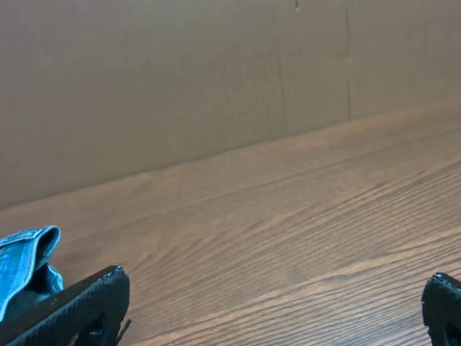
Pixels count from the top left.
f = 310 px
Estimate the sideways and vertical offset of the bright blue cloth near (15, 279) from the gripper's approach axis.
left: 222 millimeters, down: 123 millimeters

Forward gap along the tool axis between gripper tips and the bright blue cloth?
about 124 millimeters

